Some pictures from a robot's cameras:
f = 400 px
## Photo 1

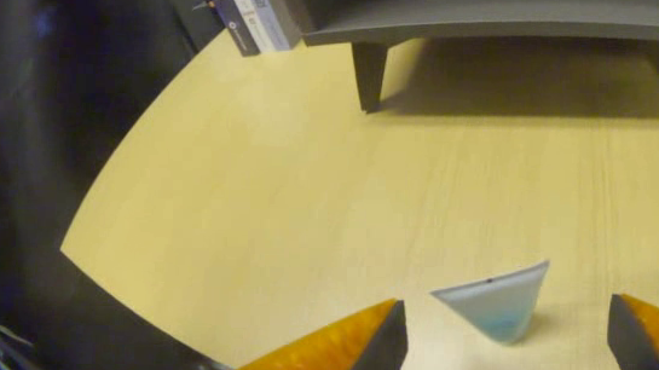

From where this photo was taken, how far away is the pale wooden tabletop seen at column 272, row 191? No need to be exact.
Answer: Approximately 39 cm.
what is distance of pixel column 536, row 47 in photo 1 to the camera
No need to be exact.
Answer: Approximately 36 cm.
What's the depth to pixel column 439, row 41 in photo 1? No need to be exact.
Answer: Approximately 43 cm.
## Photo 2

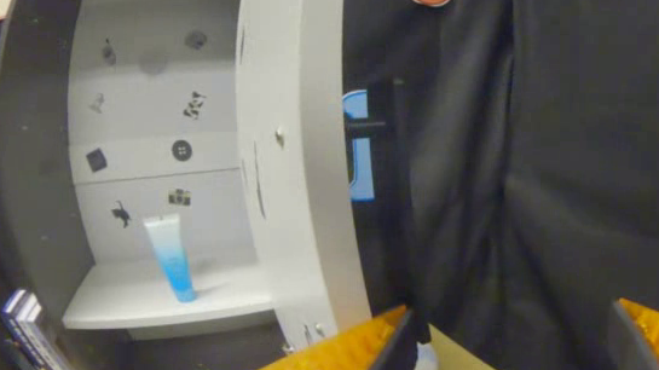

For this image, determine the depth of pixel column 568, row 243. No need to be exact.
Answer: Approximately 100 cm.
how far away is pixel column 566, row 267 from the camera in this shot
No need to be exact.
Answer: Approximately 102 cm.
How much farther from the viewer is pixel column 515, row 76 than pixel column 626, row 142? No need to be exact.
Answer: Approximately 34 cm.
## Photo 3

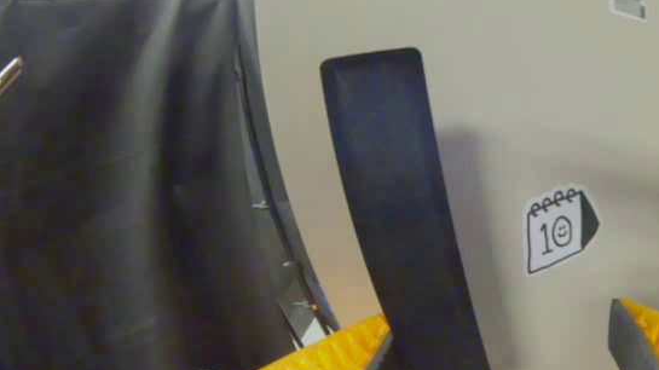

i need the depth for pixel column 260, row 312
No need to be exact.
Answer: Approximately 96 cm.
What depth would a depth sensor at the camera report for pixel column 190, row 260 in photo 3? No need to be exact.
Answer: Approximately 87 cm.
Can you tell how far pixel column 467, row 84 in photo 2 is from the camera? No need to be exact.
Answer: Approximately 111 cm.
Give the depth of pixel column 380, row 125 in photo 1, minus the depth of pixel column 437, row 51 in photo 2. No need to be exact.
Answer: -70 cm.
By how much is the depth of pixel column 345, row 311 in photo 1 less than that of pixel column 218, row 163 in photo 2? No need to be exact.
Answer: 48 cm.
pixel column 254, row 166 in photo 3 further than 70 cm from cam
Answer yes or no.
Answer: Yes.
